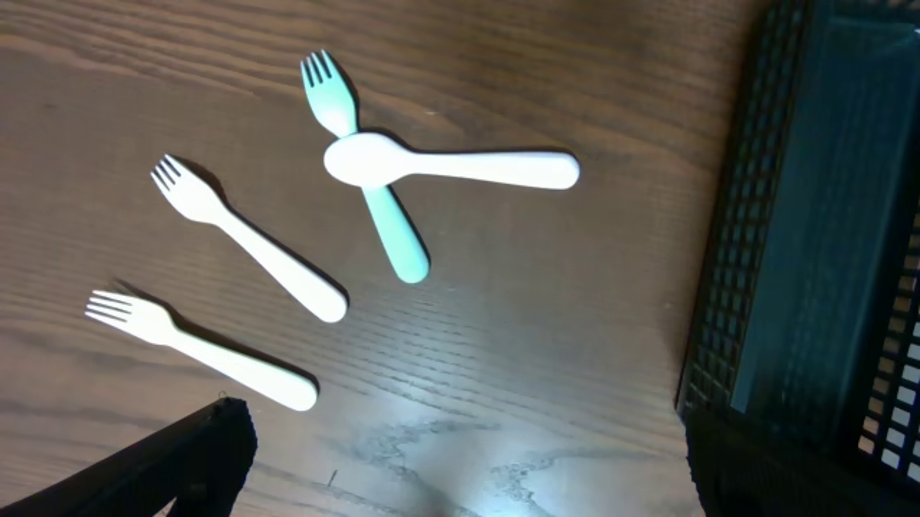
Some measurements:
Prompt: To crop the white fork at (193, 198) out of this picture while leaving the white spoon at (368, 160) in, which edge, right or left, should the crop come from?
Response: Left

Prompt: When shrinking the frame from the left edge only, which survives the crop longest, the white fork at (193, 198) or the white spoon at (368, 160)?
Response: The white spoon

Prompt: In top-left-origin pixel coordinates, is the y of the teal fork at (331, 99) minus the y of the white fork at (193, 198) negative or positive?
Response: Negative

